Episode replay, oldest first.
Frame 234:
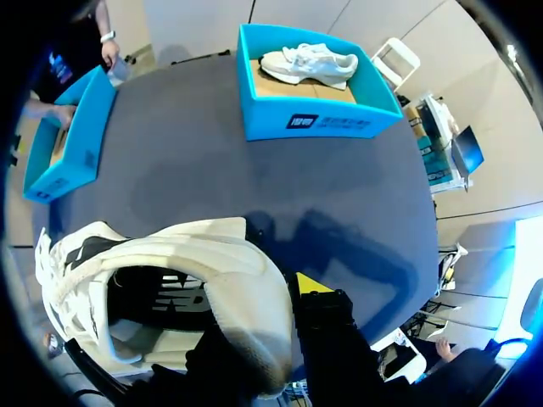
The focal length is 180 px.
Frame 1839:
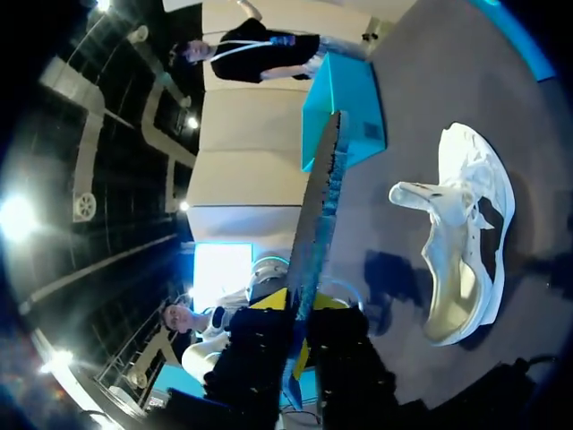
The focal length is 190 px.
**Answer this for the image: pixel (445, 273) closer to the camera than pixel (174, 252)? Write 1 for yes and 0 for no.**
1

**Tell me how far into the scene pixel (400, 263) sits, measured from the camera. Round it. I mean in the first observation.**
Depth: 45 centimeters.

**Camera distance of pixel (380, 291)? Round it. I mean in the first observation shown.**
About 42 centimeters from the camera.

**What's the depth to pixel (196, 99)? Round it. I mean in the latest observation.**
That's 372 centimeters.

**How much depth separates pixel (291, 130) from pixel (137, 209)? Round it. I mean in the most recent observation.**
Close to 106 centimeters.

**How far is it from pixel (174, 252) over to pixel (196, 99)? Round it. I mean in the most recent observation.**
Best guess: 424 centimeters.

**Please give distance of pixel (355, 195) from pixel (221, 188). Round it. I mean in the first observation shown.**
They're about 31 centimeters apart.

